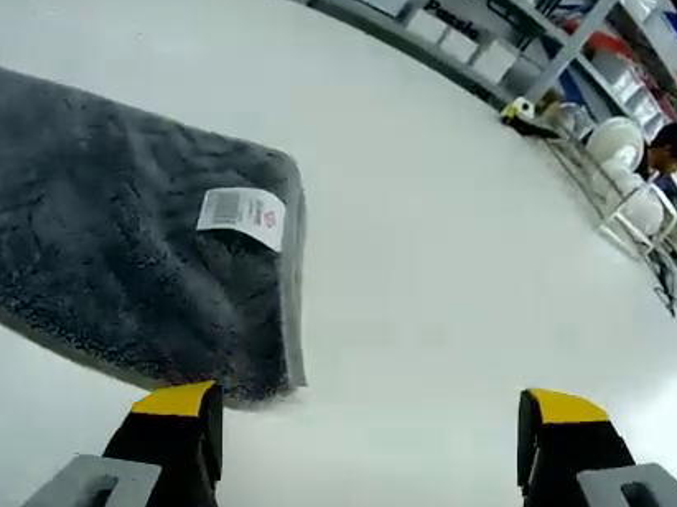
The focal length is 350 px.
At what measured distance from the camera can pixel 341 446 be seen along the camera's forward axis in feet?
0.465

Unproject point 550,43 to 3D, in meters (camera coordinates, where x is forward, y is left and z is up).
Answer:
(1.956, -1.629, 1.608)

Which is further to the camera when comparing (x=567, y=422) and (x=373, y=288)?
(x=373, y=288)

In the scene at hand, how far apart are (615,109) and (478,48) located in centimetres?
156.9

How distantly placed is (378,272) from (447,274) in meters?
0.066

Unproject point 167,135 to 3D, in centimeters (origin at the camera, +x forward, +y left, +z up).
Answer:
(20.5, 11.7, 7.7)

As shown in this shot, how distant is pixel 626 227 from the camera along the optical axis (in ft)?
2.026

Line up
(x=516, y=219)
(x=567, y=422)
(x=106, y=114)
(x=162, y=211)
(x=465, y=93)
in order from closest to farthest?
1. (x=567, y=422)
2. (x=162, y=211)
3. (x=106, y=114)
4. (x=516, y=219)
5. (x=465, y=93)

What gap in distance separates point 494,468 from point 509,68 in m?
2.507

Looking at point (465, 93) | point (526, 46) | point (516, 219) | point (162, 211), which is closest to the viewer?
point (162, 211)

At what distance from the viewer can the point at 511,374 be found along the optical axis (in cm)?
21.8

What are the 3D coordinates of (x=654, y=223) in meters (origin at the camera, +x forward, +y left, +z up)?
(0.593, -0.776, 0.060)

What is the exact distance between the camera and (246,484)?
0.114 metres

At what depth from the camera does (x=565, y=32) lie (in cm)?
180.1

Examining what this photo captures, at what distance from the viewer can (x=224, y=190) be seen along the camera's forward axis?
182mm

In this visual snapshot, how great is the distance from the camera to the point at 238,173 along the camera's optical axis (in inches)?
7.94

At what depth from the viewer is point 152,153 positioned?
18.5 cm

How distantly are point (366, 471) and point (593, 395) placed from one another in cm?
25.2

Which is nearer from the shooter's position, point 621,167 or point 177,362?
point 177,362

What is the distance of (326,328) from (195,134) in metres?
0.156

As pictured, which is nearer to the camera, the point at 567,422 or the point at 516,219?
the point at 567,422

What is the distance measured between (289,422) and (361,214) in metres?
0.161

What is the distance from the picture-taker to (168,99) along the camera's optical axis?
0.242m
